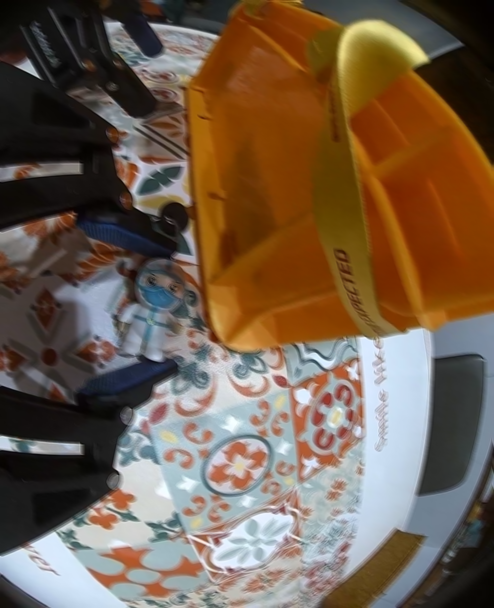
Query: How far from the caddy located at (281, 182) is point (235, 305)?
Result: 2.8 inches.
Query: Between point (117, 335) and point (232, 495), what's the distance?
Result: 5.2 inches.
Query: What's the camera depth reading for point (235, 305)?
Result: 5.2 inches.
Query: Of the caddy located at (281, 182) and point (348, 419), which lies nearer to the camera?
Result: The caddy located at (281, 182).
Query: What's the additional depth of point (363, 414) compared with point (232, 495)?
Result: 3.0 inches.
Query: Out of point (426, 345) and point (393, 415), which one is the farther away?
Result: Point (426, 345).
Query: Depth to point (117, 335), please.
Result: 4.6 inches.
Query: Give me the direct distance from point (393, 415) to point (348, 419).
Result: 4.8 inches.
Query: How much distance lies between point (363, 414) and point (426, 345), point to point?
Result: 10.5 inches.
